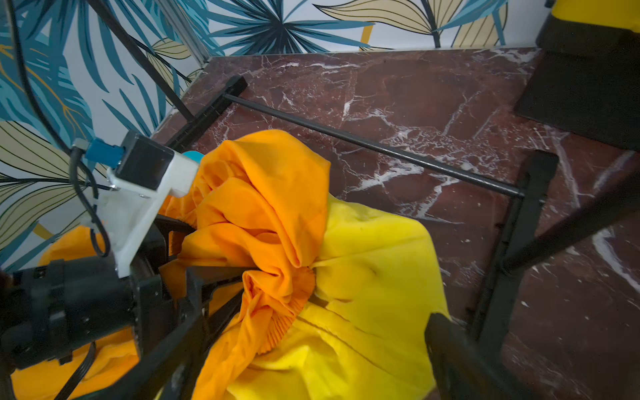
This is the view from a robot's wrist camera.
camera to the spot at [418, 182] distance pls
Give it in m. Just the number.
0.327
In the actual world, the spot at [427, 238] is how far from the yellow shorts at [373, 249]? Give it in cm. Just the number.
4.5
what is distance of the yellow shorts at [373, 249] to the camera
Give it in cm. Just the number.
19.9
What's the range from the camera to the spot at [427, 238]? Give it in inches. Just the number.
7.5
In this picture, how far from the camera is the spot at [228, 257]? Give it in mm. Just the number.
205
